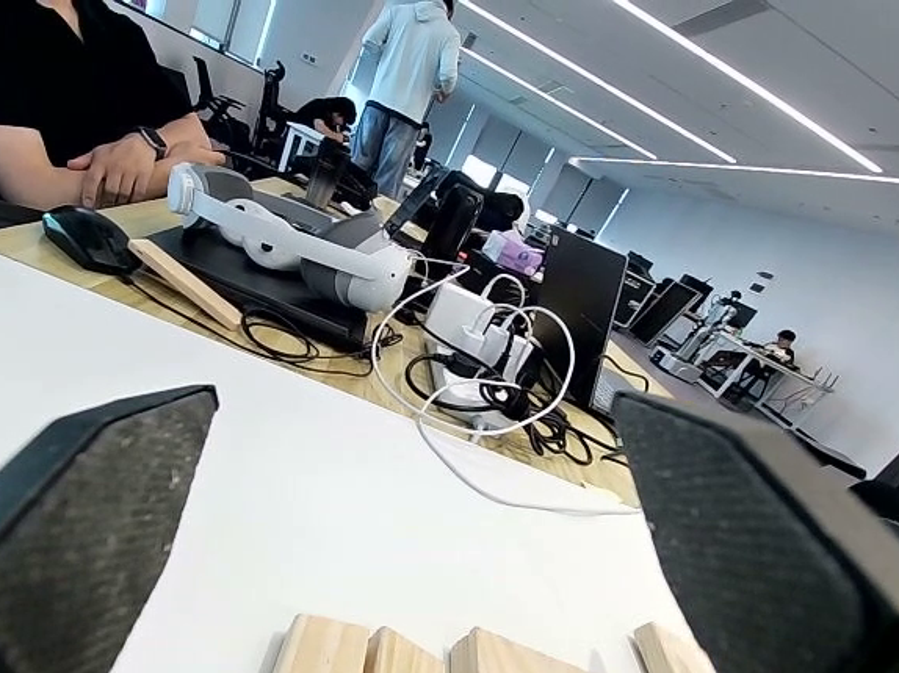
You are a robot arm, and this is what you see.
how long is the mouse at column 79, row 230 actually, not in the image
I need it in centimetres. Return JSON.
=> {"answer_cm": 9.8}
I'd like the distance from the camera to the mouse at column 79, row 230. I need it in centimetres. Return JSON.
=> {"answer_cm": 45.0}
